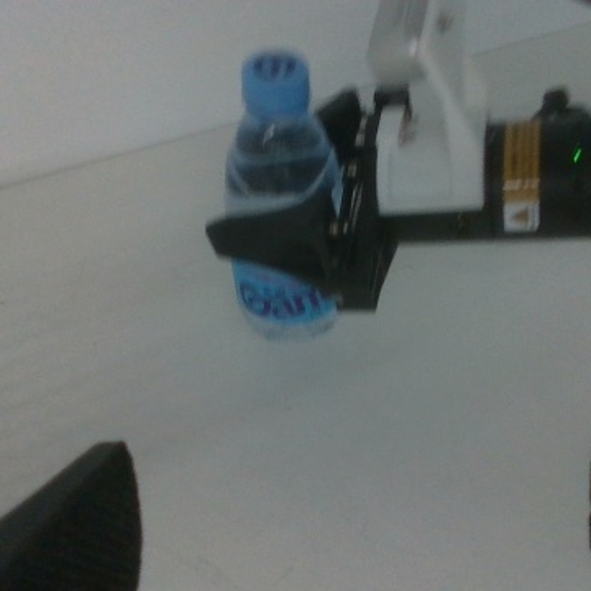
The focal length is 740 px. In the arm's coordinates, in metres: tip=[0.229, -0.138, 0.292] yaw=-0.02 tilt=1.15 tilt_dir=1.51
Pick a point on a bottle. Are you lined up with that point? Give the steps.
Bottle: at (279, 171)
Going straight down, the gripper lands: below the image
Error right in the image ≈ -0.027 m
Error up in the image ≈ 0.229 m
Image right, in the arm's axes = (cos(yaw), sin(yaw)) = (cos(-0.02), sin(-0.02)) = (1.000, -0.020)
Image up, in the arm's axes = (-sin(yaw), cos(yaw)) = (0.020, 1.000)
Move = error right * image right + error up * image up = -0.027 * (1.000, -0.020) + 0.229 * (0.020, 1.000) = (-0.022, 0.230) m
Goal = tip + move = (0.229, -0.138) + (-0.022, 0.230) = (0.207, 0.092) m
Length of the move = sqrt((-0.022)^2 + 0.230^2) = 0.231 m
Lined up (within 0.02 m)? 0.231 >= 0.02, so no
